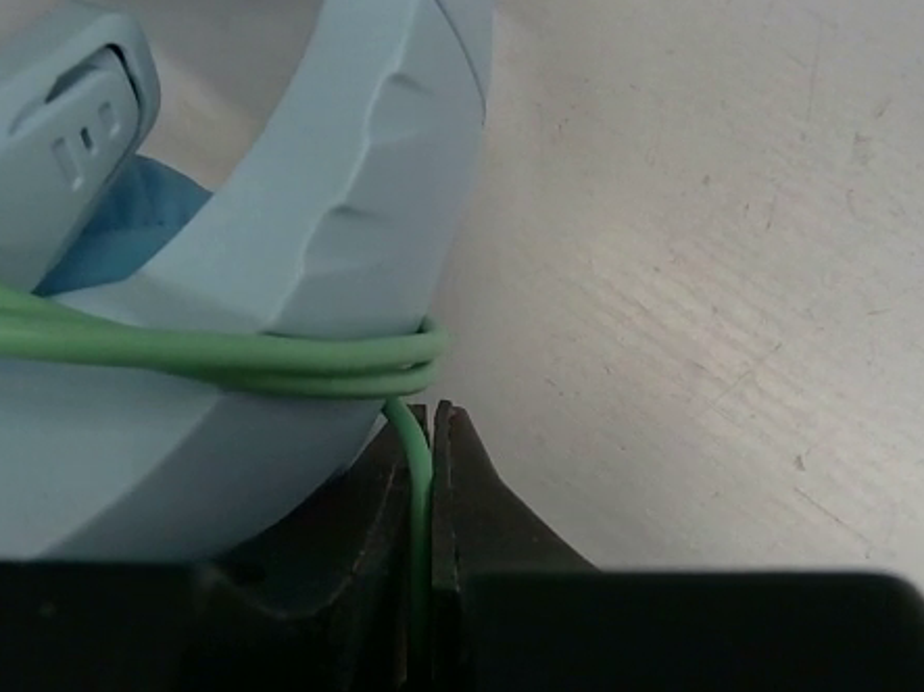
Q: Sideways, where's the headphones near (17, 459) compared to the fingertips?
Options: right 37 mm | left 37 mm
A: left 37 mm
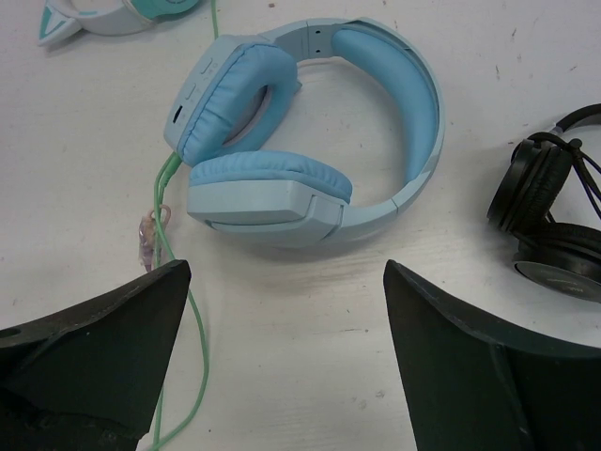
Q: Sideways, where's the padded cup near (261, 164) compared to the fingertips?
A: left 19 mm
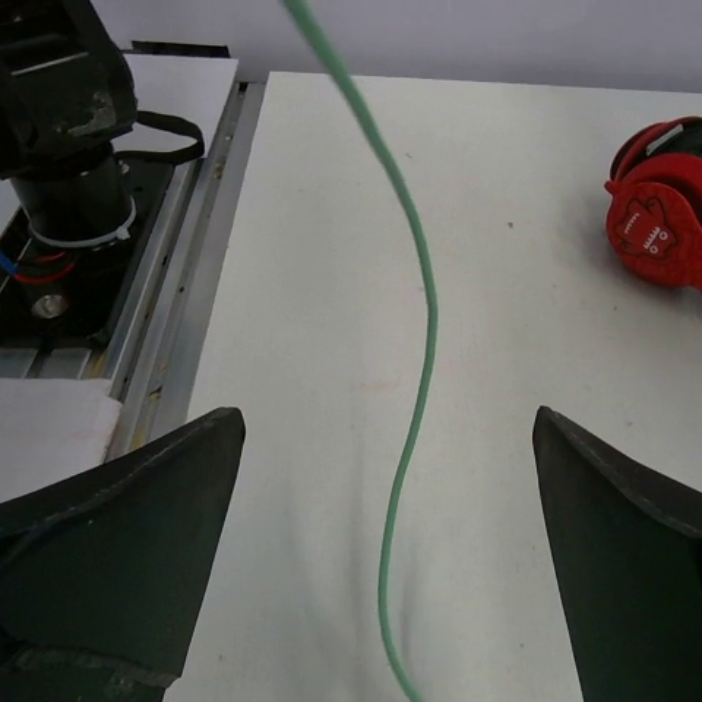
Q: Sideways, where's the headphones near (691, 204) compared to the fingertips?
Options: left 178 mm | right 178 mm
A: right 178 mm
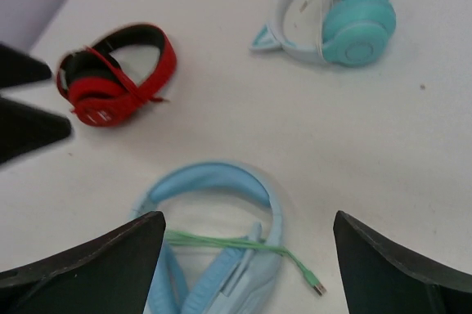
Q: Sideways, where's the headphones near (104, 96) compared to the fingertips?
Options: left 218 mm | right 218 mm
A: left 218 mm
